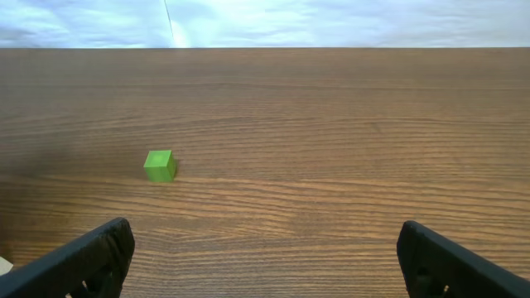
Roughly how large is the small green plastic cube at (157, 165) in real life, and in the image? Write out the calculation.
Real span ≈ 3.5 cm
Edges: (144, 165), (175, 165)
Span in the image = 175 − 144 = 31 px
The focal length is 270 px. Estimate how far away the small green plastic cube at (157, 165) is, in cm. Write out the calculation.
Distance = focal length × real span / span in the image = 270 × 3.5 / 31 = 30.5 cm
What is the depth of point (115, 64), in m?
0.553
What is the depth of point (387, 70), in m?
0.513
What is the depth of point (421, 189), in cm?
30.4
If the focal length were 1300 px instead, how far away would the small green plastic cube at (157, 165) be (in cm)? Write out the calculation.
Distance = focal length × real span / span in the image = 1300 × 3.5 / 31 = 146.8 cm
